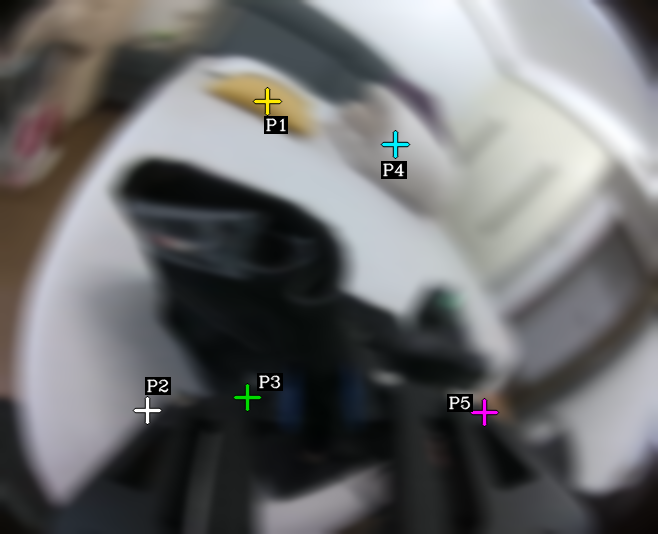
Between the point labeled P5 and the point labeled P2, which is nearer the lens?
The point labeled P5
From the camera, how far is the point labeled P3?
7.3 centimeters
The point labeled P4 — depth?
103.8 centimeters
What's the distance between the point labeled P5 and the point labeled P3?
7.9 centimeters
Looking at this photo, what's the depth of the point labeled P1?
84.8 centimeters
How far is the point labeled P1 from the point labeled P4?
59.6 centimeters
